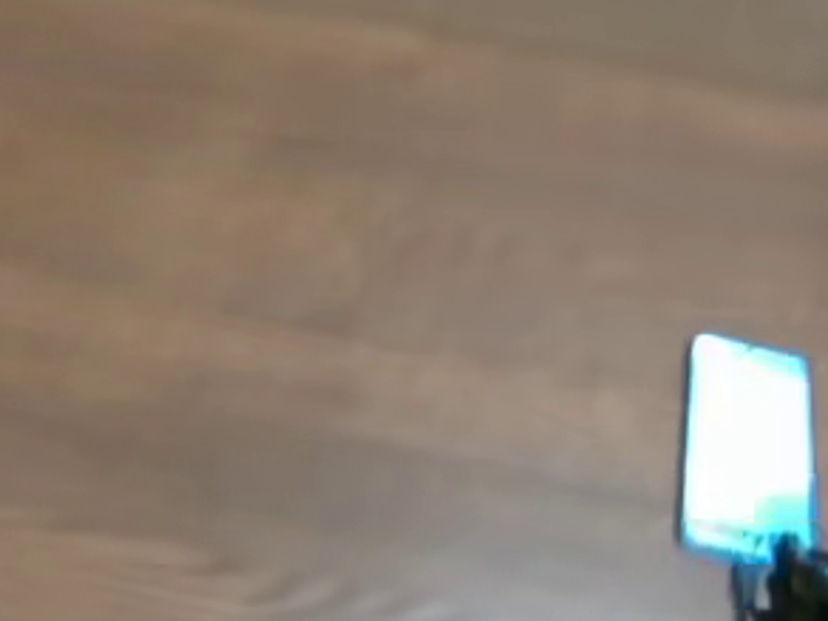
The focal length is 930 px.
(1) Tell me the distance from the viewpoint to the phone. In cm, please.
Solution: Approximately 57.2 cm
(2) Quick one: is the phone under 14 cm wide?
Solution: Yes
